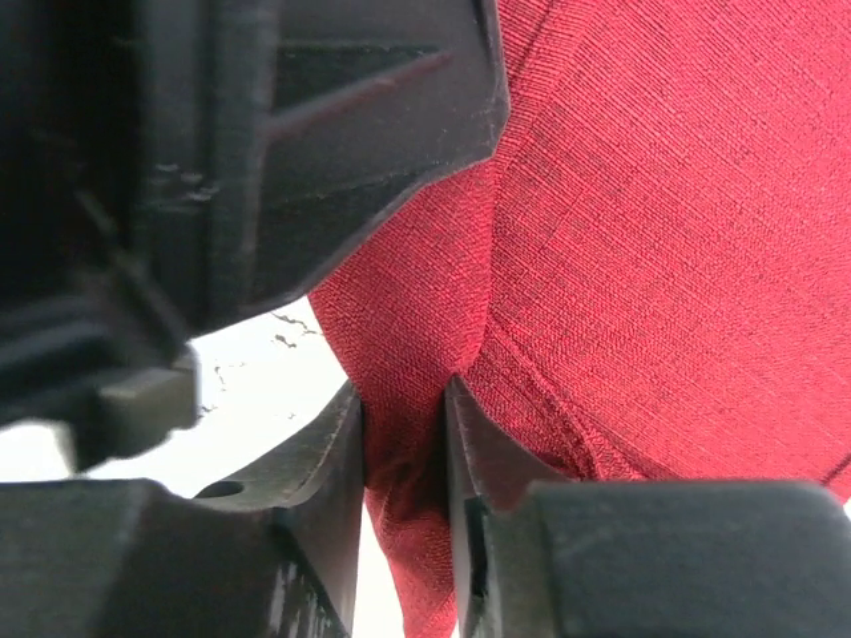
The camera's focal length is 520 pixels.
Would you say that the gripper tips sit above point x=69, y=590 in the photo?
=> Yep.
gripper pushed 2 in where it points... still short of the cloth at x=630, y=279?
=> Nope
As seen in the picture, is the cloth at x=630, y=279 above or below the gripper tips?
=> In the picture, the cloth at x=630, y=279 is above the gripper tips.
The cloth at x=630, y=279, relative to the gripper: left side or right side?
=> That's right.
